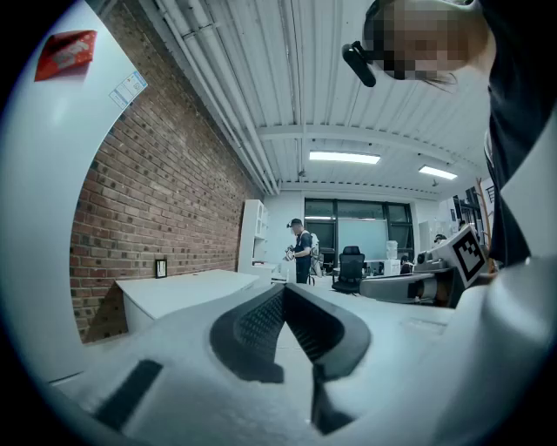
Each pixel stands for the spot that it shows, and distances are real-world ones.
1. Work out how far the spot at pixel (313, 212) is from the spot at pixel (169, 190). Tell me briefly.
Looks like 3.40 m.
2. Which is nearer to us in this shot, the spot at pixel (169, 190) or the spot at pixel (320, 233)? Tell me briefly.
The spot at pixel (169, 190), I think.
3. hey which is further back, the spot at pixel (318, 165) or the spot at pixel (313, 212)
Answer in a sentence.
The spot at pixel (313, 212) is farther.
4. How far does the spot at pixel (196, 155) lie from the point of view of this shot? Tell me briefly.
1.16 m or so.
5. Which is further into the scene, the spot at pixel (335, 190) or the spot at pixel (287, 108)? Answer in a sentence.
I think the spot at pixel (335, 190).
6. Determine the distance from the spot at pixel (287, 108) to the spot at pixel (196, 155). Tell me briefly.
~1.38 m
